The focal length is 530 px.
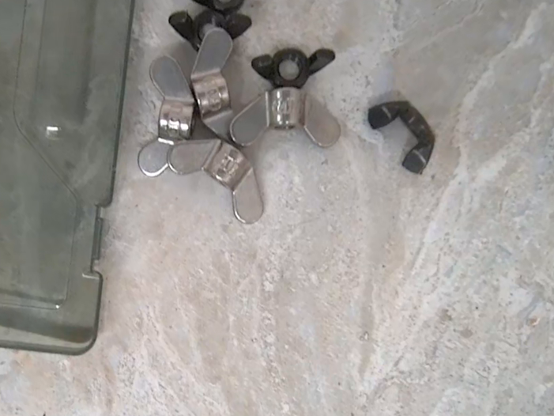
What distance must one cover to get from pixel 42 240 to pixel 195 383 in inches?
4.18

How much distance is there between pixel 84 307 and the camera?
0.26m

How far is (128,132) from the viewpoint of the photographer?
0.27 m

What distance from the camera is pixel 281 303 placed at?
0.902ft

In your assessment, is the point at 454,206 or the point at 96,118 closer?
the point at 96,118

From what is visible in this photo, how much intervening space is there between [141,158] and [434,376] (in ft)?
0.60

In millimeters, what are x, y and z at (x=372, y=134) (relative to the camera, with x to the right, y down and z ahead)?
(46, -33, 288)

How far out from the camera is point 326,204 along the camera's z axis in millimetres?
282

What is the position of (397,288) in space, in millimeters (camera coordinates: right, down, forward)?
(59, 40, 283)

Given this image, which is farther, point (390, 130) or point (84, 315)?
point (390, 130)

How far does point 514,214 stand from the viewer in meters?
0.29

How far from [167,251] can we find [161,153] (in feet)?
0.15

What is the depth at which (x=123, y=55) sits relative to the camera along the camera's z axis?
275mm

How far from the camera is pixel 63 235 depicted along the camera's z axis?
26.3 cm

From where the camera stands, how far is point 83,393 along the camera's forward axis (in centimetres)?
25.8

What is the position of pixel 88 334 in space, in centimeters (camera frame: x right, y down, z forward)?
(-9.9, 6.2, 26.1)

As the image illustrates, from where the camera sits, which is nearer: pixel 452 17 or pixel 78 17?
pixel 78 17

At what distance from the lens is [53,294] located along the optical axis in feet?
0.85

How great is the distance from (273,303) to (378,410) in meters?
0.07

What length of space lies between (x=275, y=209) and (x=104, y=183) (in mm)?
90

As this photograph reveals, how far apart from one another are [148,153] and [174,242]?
45mm
